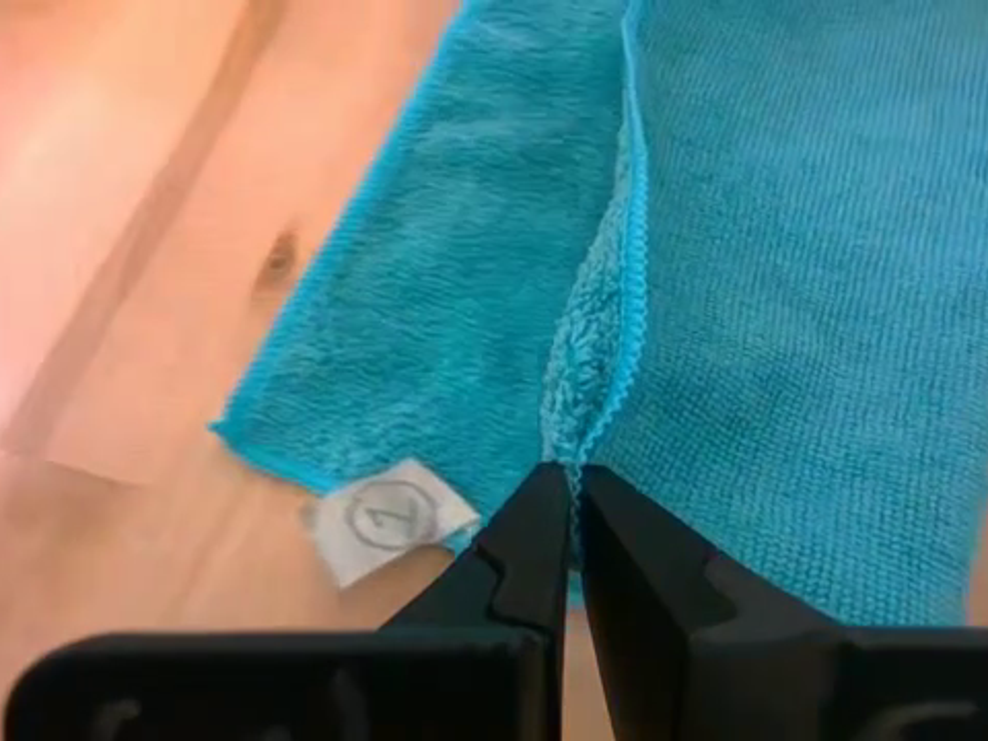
Input: How far into the scene is the teal towel, counting from the camera?
Output: That's 0.175 m.
Input: How wide is the small tag, so I know how far to open the claw?
Output: Approximately 0.019 m.
Input: depth of the small tag
Output: I'd estimate 0.154 m.
Input: What is the real-world size of the small tag at its longest?
Output: Looks like 0.033 m.
